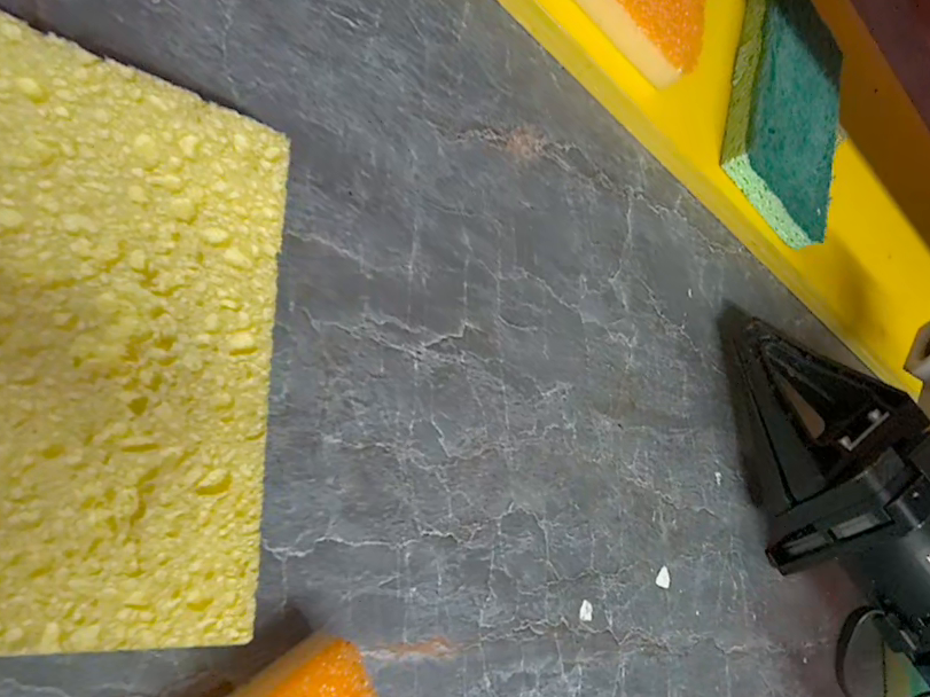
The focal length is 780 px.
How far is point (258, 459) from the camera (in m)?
0.187
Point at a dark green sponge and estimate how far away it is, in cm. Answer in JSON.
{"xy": [786, 86], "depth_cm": 37.0}
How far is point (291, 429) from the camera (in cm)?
21.0
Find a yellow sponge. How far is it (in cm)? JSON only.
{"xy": [52, 474], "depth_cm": 15.6}
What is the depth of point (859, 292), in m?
0.460
